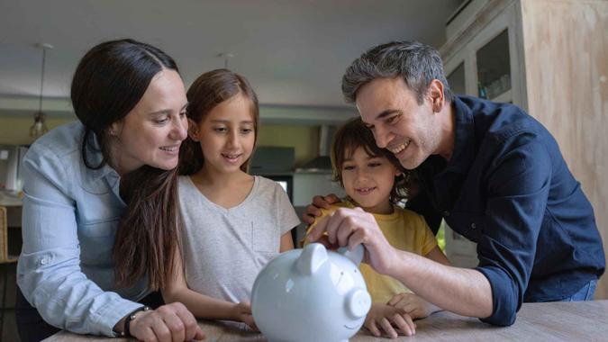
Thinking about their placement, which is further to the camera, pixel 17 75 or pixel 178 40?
pixel 17 75

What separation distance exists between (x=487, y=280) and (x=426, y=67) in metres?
0.53

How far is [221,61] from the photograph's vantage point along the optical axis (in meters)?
4.35

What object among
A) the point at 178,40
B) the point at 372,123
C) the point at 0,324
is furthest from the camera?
the point at 178,40

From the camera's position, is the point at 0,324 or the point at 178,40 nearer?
the point at 0,324

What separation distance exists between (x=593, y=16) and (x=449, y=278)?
5.97 ft

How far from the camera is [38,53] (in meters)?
4.11

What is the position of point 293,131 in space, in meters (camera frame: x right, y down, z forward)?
(-0.16, -0.58, 6.73)

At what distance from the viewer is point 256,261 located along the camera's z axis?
3.72ft

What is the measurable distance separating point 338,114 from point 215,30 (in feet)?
10.1

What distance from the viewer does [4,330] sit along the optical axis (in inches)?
99.3

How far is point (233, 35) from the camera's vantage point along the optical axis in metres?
3.71

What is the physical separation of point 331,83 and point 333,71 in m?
0.44

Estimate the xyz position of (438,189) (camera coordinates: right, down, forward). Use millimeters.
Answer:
(339, 47, 1147)

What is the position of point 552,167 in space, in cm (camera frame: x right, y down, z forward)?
(57, -1, 104)

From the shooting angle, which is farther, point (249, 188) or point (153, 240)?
point (249, 188)

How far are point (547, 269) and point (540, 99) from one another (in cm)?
108

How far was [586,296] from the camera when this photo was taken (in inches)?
43.4

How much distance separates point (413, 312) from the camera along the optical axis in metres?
0.80

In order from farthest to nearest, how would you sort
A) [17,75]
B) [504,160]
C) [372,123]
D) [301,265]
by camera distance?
[17,75] > [372,123] > [504,160] > [301,265]

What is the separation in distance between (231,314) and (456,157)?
618 millimetres

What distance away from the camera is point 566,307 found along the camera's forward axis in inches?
34.0

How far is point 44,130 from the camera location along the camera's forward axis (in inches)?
186
